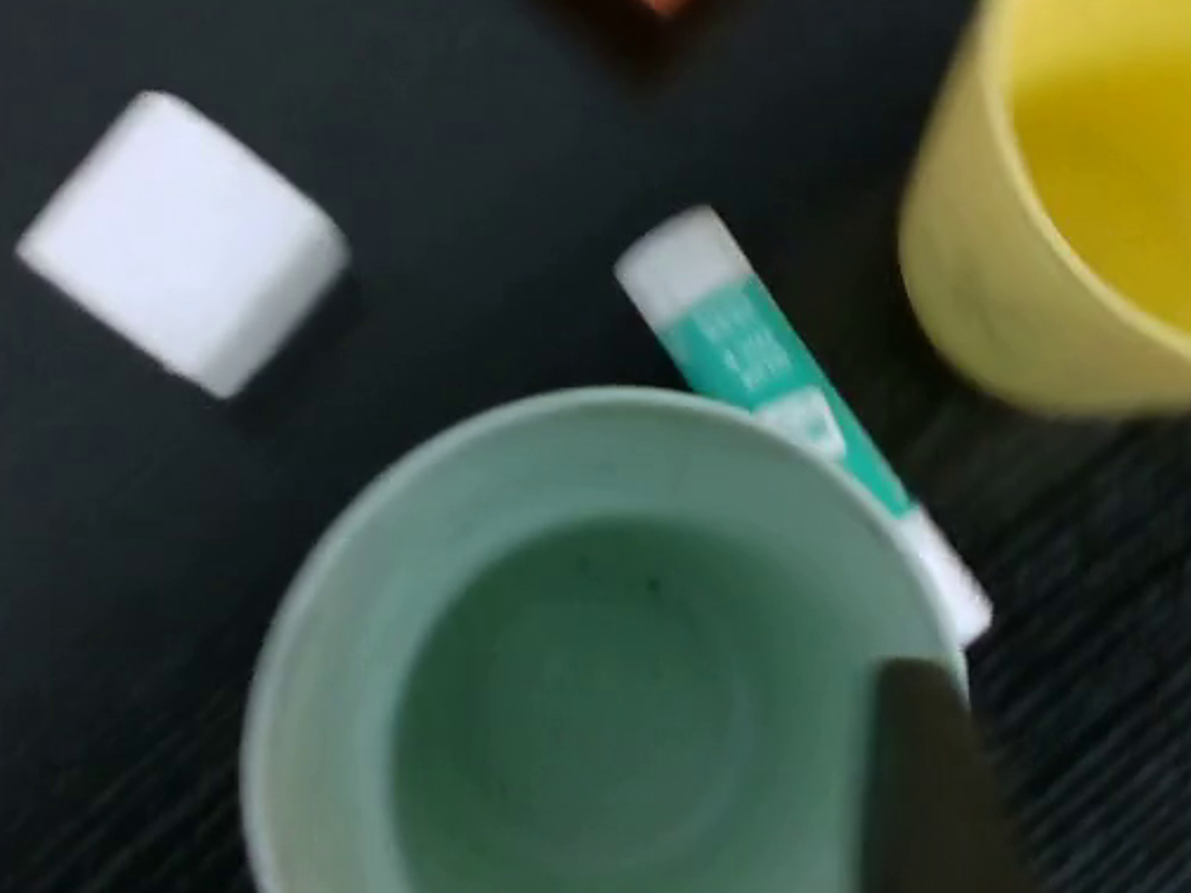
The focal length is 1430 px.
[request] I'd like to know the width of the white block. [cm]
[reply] 4.5 cm.
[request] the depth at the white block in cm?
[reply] 23.6 cm.
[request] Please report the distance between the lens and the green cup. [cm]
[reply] 22.2 cm.
